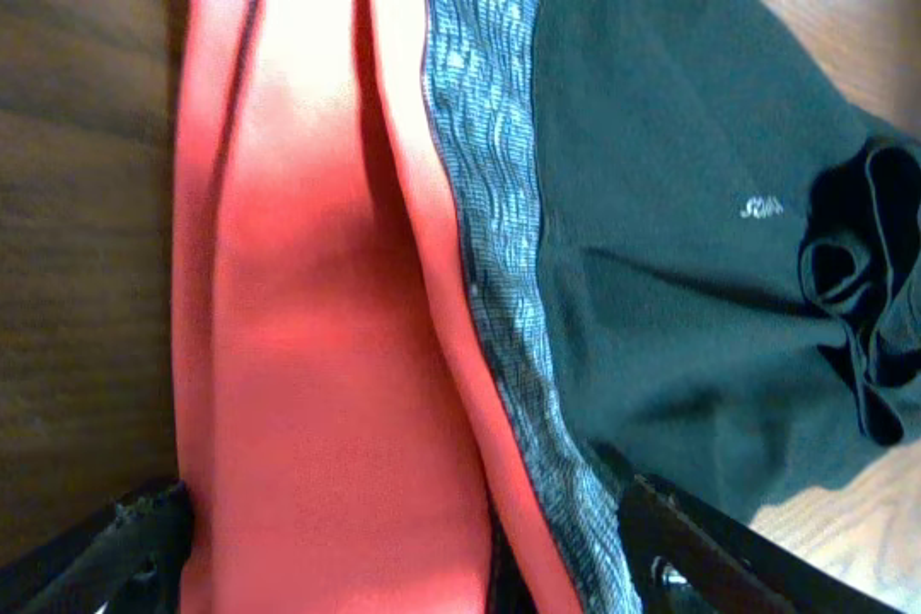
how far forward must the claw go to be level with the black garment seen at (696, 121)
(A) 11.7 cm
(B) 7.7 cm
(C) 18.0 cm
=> A
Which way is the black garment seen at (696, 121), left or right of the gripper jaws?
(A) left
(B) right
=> B
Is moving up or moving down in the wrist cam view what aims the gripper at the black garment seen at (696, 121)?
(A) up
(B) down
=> A
